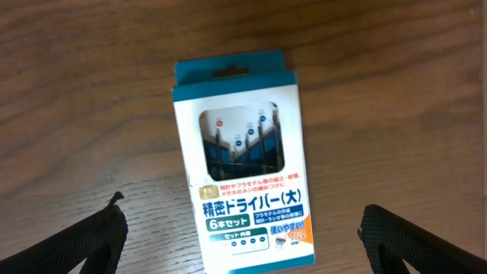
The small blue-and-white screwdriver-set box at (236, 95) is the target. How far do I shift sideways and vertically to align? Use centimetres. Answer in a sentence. The end effector points straight at the small blue-and-white screwdriver-set box after shifting 0.3 centimeters to the left and 3.2 centimeters up.
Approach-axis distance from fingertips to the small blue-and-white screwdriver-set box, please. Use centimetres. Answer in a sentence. Ignoring sideways offset, the small blue-and-white screwdriver-set box is ahead of the fingertips along the approach axis by 7.3 centimeters.
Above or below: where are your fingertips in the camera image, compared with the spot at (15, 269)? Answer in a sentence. The fingertips appear above the spot at (15, 269) in the camera image.
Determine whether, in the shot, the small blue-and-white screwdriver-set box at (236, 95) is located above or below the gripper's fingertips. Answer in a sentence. In the shot, the small blue-and-white screwdriver-set box at (236, 95) is above the gripper's fingertips.
